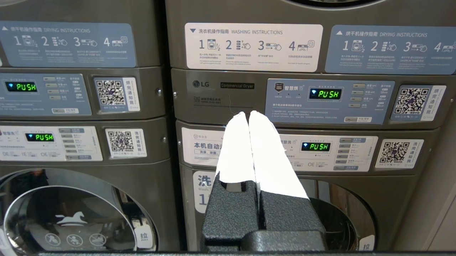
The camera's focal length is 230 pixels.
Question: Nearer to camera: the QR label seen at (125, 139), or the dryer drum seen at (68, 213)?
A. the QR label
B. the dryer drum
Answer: A

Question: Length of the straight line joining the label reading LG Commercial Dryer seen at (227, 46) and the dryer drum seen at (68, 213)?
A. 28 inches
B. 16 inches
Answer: A

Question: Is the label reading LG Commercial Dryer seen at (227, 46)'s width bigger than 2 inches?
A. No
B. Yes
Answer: B

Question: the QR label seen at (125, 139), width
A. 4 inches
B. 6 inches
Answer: A

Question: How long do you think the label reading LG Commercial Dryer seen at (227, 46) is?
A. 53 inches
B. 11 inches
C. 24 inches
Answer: B

